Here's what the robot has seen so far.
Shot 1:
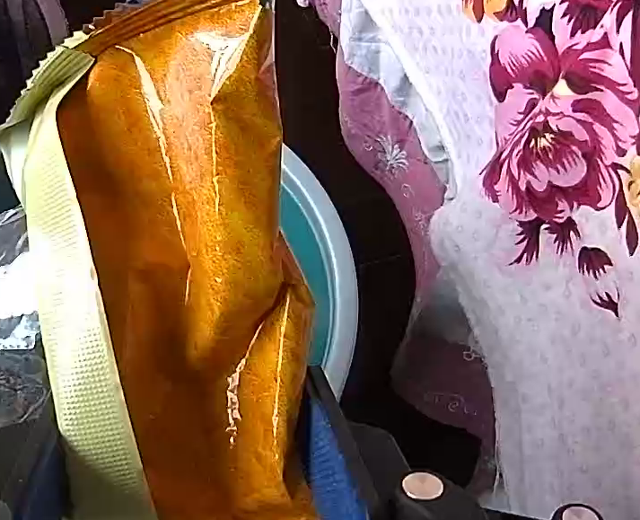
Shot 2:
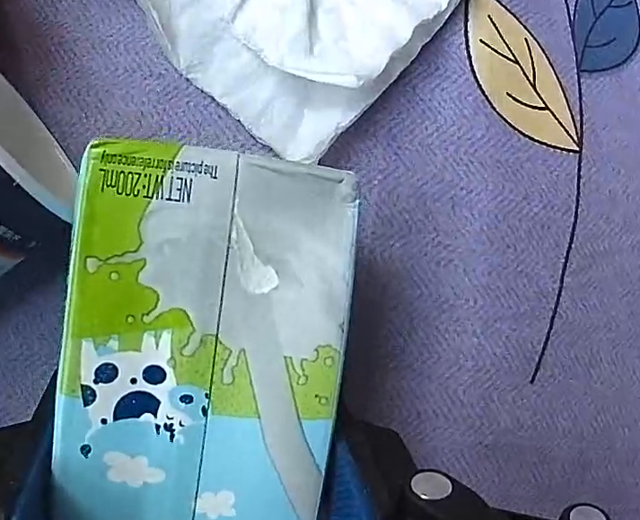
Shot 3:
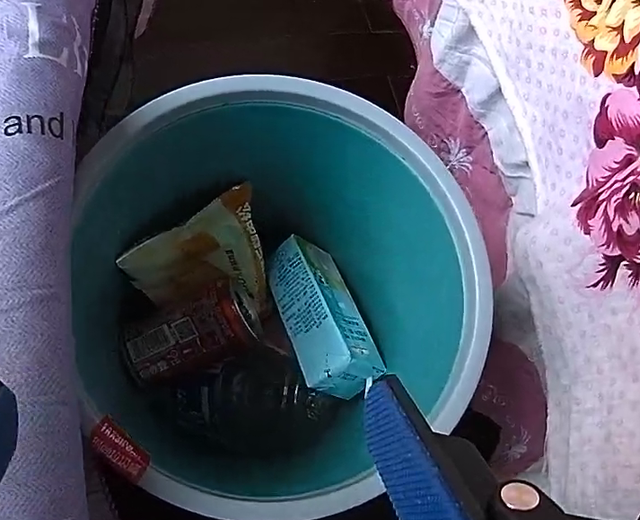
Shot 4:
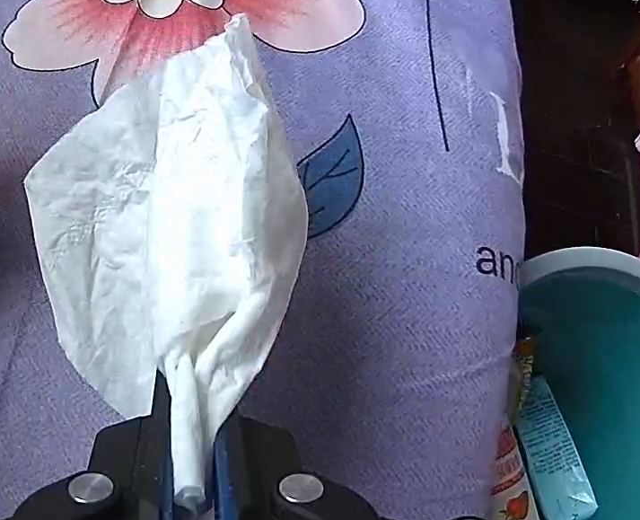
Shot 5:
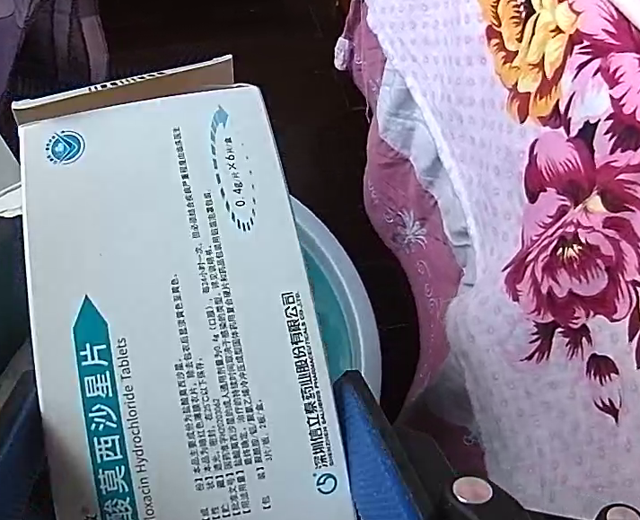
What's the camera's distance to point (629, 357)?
9.5 inches.
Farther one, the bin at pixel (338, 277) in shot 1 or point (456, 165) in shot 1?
Point (456, 165) in shot 1 sits farther back.
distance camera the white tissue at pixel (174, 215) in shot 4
Estimated at 4.7 inches.
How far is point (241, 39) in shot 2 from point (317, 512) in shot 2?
approx 4.3 inches
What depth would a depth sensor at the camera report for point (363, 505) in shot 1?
Around 3.0 inches.
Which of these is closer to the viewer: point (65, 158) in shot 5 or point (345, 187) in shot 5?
Looks like point (65, 158) in shot 5.
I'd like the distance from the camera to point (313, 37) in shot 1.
Roughly 35.4 inches.
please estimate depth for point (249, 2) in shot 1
It's roughly 3.6 inches from the lens.
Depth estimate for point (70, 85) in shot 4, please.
7.8 inches, roughly.
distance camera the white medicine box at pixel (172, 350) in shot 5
Roughly 4.2 inches.
